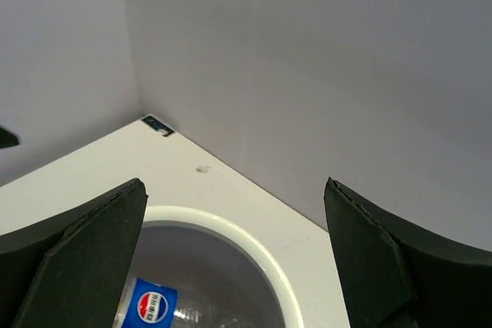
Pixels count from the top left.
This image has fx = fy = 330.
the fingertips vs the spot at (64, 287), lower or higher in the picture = higher
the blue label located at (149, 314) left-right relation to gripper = left
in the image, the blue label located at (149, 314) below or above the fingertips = below
